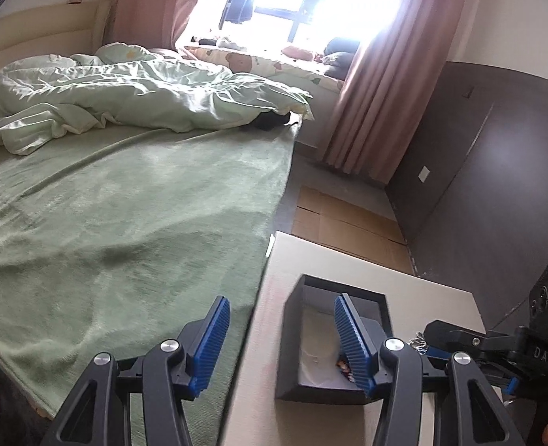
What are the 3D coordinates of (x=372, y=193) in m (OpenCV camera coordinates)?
(0.728, -0.226, 1.688)

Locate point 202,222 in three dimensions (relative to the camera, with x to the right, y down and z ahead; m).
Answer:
(-0.101, -0.001, 0.331)

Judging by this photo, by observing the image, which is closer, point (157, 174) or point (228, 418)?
point (228, 418)

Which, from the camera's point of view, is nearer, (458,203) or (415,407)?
(415,407)

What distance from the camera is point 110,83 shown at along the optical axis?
1.696ft

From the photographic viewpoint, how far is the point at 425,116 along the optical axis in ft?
4.405

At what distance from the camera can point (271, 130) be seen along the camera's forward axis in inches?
29.23

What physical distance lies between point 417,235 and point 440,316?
102.3cm

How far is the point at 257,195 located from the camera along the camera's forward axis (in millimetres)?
432

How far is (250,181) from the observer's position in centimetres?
46.3

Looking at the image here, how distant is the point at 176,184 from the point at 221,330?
348mm

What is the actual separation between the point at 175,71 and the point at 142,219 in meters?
0.933

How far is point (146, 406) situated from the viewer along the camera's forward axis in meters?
0.043

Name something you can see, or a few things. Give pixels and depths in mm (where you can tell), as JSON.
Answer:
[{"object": "rumpled duvet", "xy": [124, 95], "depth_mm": 501}, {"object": "box", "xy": [314, 393], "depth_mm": 159}, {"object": "green blanket", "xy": [124, 222], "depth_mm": 290}, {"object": "dark wall panel", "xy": [501, 162]}]

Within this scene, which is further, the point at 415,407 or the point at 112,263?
the point at 112,263

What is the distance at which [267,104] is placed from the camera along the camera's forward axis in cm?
69.9

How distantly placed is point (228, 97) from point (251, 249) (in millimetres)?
551

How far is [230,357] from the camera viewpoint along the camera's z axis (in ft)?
0.682
